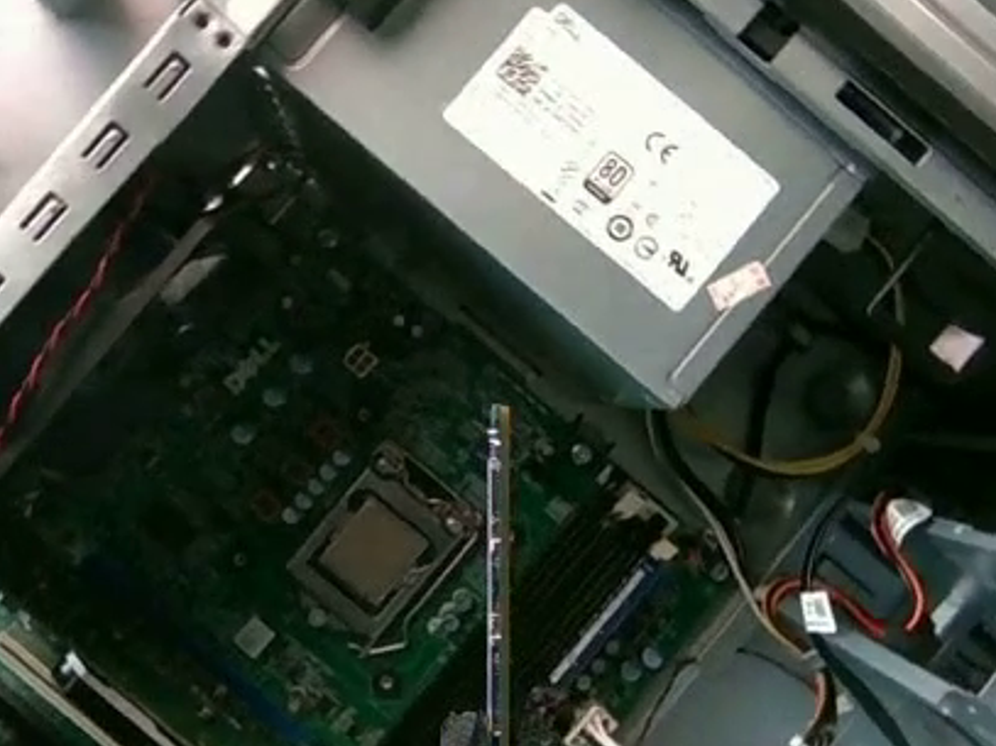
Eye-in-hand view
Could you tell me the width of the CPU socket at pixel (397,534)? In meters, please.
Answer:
Just about 0.07 m.
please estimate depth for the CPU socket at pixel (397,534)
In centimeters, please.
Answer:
Maybe 38 cm.
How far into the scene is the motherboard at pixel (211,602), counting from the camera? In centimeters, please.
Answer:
I'd estimate 38 cm.
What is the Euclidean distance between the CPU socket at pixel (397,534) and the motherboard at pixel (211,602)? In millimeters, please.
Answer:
Somewhere around 78 mm.
